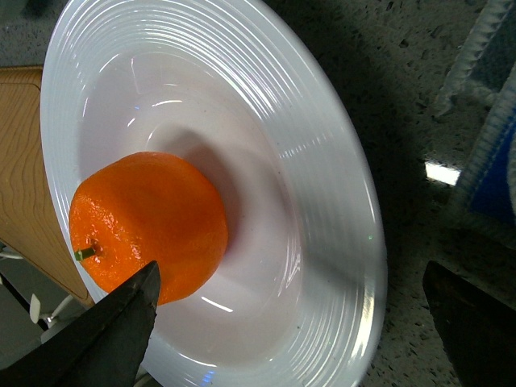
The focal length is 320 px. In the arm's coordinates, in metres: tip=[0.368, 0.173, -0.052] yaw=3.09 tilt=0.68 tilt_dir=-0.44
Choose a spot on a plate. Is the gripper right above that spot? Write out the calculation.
Plate: at (305, 326)
Where the gripper would land: (304, 254)
Gap right in the image ≈ 0.001 m
Gap up in the image ≈ -0.031 m
Image right, in the arm's axes = (cos(yaw), sin(yaw)) = (cos(3.09), sin(3.09)) = (-0.999, 0.052)
Image up, in the arm's axes = (-sin(yaw), cos(yaw)) = (-0.052, -0.999)
Move = gap right × image right + gap up × image up = 0.001 × (-0.999, 0.052) + (-0.031) × (-0.052, -0.999) = (0.001, 0.031) m
New position = tip + move = (0.368, 0.173) + (0.001, 0.031) = (0.369, 0.204) m
Distance to move = √(0.001² + 0.031²) = 0.031 m
Lined up (within 0.02 m)? 0.031 ≥ 0.02, so no
